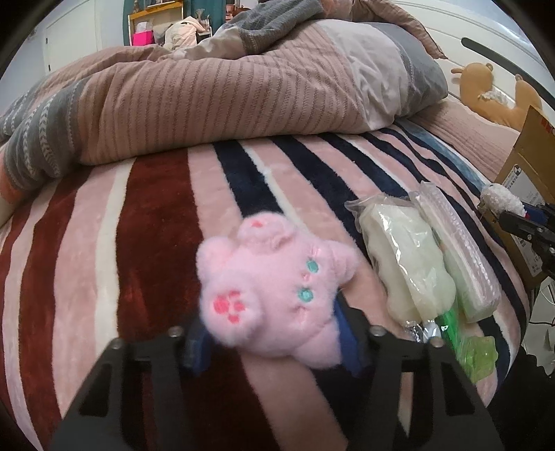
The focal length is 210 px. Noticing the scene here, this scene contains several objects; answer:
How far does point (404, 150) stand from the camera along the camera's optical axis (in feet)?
0.864

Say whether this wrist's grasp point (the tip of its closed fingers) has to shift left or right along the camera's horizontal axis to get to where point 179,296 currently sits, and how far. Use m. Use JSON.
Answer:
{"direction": "left", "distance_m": 0.060}

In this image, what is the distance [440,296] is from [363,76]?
0.308 metres

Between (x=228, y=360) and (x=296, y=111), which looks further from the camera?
(x=296, y=111)

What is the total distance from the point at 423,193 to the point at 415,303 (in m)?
0.093

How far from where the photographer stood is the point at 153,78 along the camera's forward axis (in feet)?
0.501

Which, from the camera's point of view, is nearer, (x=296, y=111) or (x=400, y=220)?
(x=400, y=220)

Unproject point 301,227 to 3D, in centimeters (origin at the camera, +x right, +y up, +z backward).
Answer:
(1.9, 0.6, -15.8)

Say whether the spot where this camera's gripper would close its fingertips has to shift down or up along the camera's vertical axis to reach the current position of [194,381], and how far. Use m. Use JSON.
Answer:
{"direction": "down", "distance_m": 0.043}

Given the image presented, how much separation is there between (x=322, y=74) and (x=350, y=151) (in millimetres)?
112

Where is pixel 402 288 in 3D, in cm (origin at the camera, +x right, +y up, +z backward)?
(7.4, -3.1, -10.6)

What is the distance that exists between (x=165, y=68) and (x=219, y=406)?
0.973ft

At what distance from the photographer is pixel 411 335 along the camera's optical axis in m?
0.105

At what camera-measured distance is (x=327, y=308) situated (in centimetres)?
9.1

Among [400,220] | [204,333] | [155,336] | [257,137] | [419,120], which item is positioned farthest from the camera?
[419,120]

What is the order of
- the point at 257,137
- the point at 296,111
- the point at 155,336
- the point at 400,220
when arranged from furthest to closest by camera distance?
the point at 257,137 > the point at 296,111 > the point at 400,220 > the point at 155,336

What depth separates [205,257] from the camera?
10.3 centimetres

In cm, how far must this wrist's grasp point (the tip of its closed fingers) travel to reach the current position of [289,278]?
4.0

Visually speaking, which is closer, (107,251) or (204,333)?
(204,333)

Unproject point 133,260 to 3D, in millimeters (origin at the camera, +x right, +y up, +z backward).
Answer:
(-105, -19, -130)

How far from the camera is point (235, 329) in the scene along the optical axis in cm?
7.7

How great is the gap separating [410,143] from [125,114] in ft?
1.381

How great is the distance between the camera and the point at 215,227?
15.4cm

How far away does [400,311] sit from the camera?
0.106 metres

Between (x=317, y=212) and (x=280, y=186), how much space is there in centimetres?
4.3

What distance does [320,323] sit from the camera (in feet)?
0.288

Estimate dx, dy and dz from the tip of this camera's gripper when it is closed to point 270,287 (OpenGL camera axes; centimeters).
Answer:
(-0.3, 1.2, 4.1)
